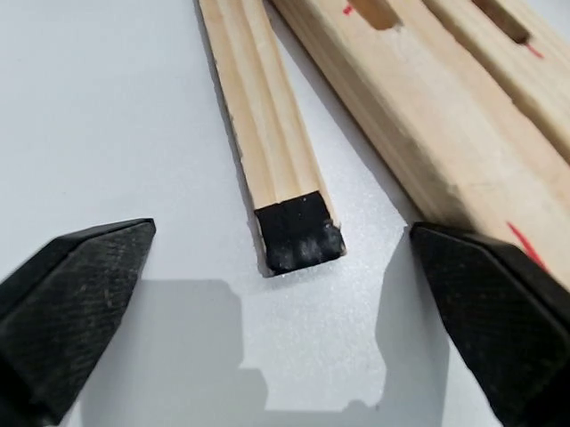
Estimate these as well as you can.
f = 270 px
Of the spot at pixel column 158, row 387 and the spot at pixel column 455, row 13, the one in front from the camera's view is the spot at pixel column 158, row 387.
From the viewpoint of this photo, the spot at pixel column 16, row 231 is 10.5 centimetres away.
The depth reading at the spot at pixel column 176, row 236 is 10.3 centimetres.
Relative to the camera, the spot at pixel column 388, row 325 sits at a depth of 9.1 centimetres.
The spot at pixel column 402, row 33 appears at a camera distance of 10.8 centimetres.
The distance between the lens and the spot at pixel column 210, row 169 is 11.2 centimetres.
